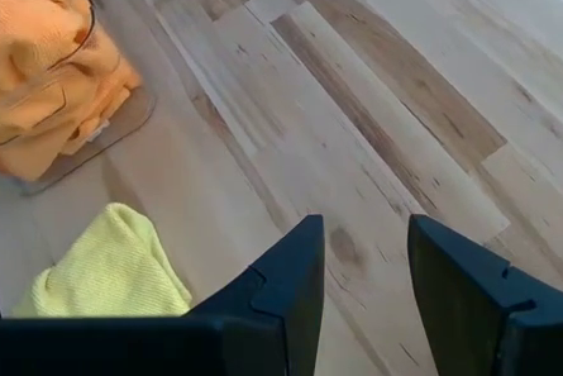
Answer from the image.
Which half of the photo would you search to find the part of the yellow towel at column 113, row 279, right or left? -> Left
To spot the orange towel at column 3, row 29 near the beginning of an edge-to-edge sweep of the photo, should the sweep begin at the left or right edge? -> Left
